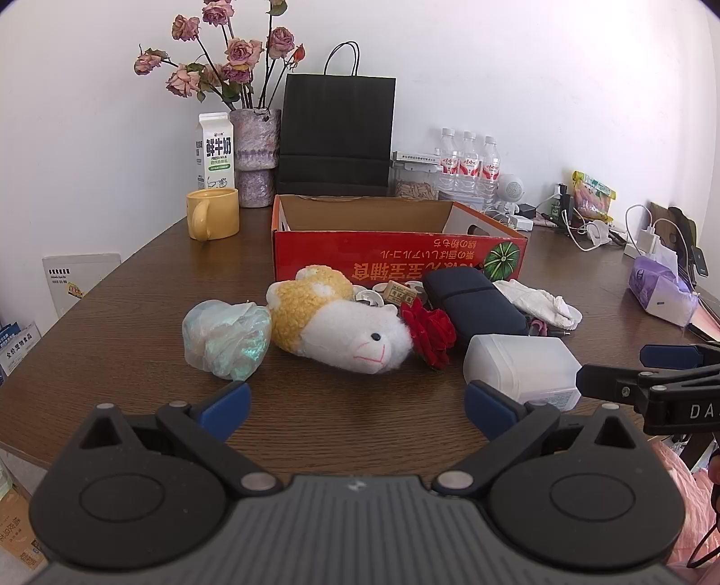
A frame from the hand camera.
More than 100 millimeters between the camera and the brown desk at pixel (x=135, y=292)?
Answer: Yes
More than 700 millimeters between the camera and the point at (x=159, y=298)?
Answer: No
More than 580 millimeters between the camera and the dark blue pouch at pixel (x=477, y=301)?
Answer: No
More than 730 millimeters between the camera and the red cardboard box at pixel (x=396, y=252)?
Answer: No
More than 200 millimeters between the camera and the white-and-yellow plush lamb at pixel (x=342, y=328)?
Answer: Yes
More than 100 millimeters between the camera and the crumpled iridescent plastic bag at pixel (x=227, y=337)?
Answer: Yes
